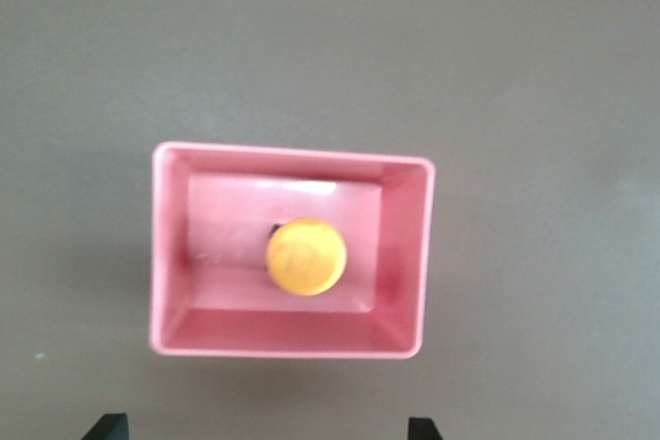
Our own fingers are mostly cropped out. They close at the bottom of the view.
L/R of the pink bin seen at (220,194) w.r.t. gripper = left
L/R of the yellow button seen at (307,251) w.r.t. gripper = right
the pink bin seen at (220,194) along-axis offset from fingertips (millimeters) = 155
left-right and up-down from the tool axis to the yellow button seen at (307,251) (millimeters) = 13 to the right, 54 up
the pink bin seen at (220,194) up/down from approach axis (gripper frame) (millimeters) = 83 up
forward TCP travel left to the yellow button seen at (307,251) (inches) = 3
